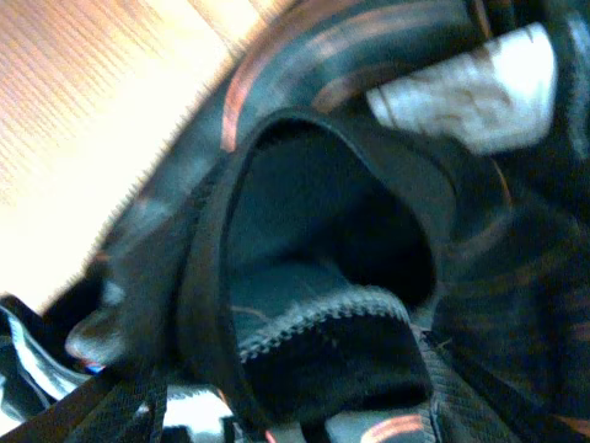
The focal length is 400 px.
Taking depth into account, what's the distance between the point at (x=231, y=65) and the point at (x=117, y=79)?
Approximately 0.049 meters
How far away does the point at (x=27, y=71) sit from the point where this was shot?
Approximately 0.161 meters
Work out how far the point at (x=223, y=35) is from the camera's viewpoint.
Approximately 0.131 meters
